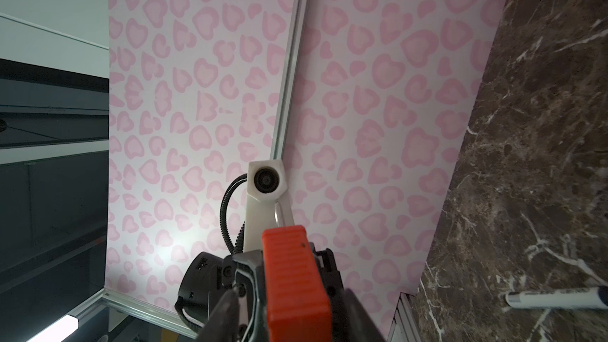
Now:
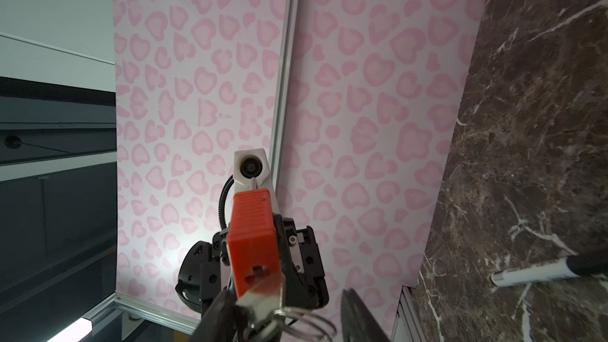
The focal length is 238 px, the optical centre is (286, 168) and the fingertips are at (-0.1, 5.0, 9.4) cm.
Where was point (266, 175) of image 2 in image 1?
[283, 190]
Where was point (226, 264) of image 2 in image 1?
[241, 298]
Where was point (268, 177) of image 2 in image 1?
[284, 190]
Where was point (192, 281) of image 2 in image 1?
[193, 299]
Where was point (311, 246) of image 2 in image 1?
[332, 274]
